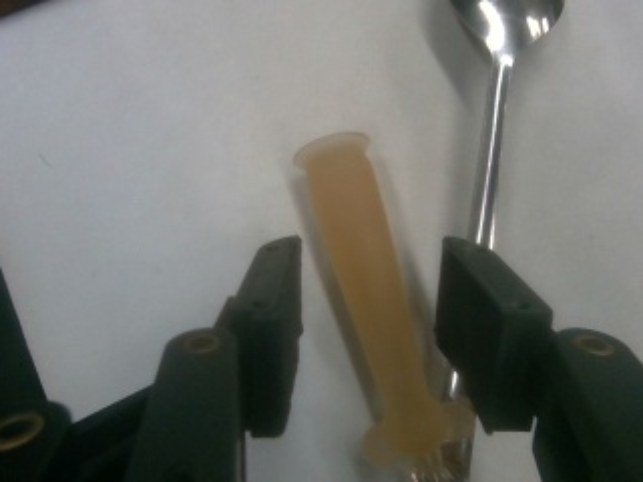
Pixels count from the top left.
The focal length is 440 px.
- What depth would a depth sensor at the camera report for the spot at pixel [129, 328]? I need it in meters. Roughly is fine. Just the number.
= 0.12
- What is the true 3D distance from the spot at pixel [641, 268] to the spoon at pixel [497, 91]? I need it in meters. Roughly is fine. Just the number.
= 0.06
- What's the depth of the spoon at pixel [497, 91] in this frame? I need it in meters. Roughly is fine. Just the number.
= 0.12
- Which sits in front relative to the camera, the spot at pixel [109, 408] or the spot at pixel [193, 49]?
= spot at pixel [109, 408]
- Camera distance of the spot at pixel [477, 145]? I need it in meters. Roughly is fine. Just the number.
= 0.13
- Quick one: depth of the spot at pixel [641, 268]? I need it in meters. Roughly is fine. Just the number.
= 0.12
